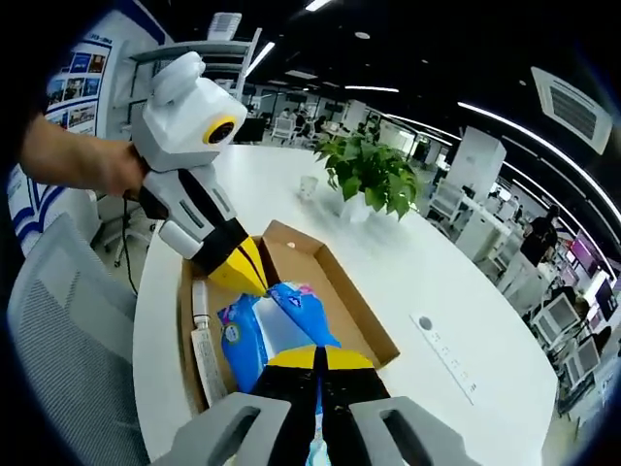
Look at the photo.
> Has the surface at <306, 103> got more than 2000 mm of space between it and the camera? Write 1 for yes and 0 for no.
1
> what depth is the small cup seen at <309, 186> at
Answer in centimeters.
75.9
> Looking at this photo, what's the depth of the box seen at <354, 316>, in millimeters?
371
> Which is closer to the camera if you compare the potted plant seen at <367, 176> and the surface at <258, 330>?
surface at <258, 330>
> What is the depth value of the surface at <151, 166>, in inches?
3.7
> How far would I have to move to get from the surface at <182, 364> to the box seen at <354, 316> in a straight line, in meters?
0.315
